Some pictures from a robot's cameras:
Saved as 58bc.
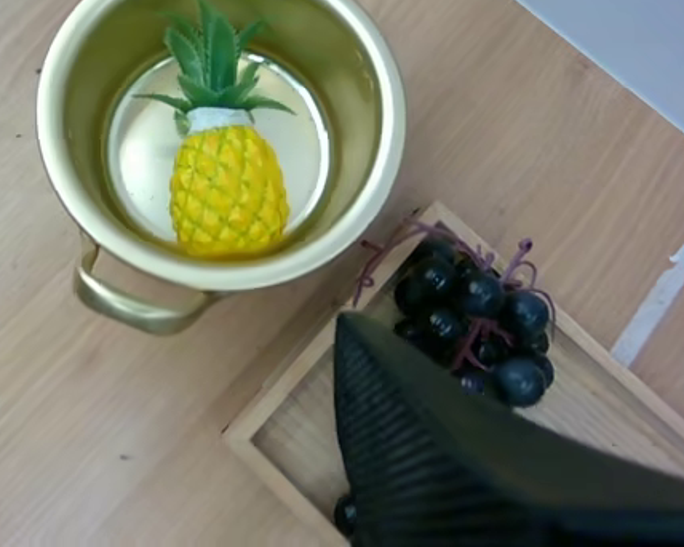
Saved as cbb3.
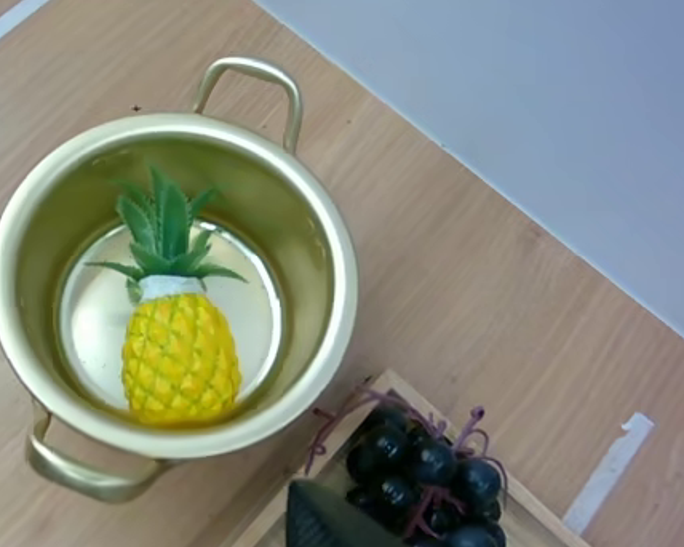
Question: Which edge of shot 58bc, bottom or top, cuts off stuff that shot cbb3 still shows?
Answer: top

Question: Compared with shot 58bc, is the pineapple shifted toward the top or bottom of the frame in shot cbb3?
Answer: bottom

